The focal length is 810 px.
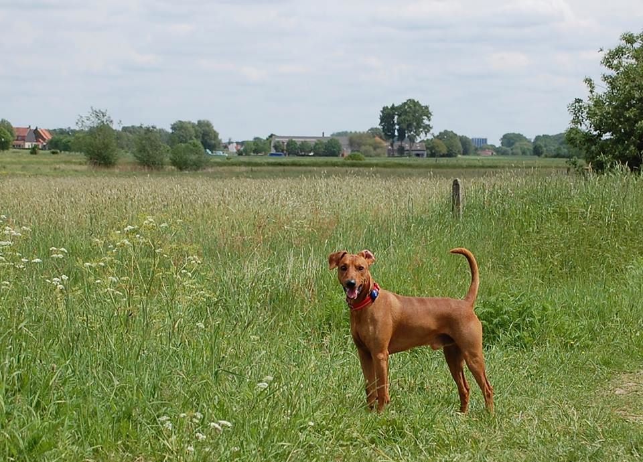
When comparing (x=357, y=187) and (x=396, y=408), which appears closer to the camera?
(x=396, y=408)

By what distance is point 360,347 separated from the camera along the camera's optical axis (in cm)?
607

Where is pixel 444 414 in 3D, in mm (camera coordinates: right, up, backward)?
(922, -1374, -6070)

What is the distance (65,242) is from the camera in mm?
10672

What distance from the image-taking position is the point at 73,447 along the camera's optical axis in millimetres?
4188

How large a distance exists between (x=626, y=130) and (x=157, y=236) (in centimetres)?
1655

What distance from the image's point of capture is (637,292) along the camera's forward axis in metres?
10.1

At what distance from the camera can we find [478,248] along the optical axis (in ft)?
39.7

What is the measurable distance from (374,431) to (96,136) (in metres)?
60.4

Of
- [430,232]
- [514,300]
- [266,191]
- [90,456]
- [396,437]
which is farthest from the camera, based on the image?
[266,191]

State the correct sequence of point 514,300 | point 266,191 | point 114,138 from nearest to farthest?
point 514,300
point 266,191
point 114,138

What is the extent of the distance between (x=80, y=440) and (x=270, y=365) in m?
1.84

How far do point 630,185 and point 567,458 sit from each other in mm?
9685

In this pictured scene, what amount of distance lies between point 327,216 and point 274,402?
7811 mm

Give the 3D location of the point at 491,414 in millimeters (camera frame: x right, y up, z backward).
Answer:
(1294, -1390, -6141)

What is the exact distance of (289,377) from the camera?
226 inches

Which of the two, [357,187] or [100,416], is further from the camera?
[357,187]

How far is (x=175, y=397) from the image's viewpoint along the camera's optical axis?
485 centimetres

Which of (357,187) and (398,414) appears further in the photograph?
(357,187)

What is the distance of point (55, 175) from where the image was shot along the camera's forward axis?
45.1 metres

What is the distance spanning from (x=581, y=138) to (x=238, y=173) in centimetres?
3535

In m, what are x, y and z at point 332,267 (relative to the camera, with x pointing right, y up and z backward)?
(0.08, -0.28, -6.16)

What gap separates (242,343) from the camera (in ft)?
20.1
